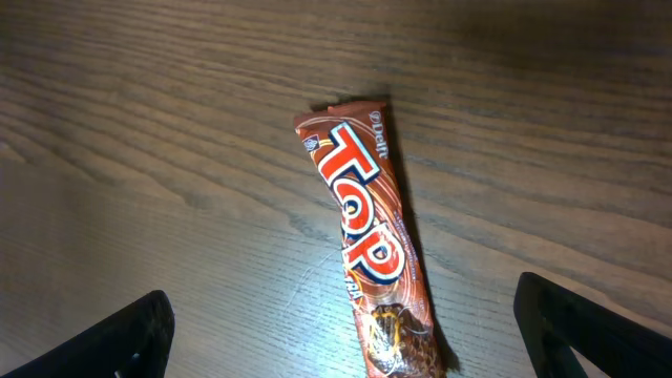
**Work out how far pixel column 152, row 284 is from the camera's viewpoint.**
25.7 cm

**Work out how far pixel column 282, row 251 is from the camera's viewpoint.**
22.3 cm

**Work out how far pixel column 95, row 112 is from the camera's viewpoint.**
25.5 cm

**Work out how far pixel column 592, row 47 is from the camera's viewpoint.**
16.4 cm

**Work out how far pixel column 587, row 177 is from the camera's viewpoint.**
17.1 cm

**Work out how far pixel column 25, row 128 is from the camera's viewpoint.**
27.7 cm

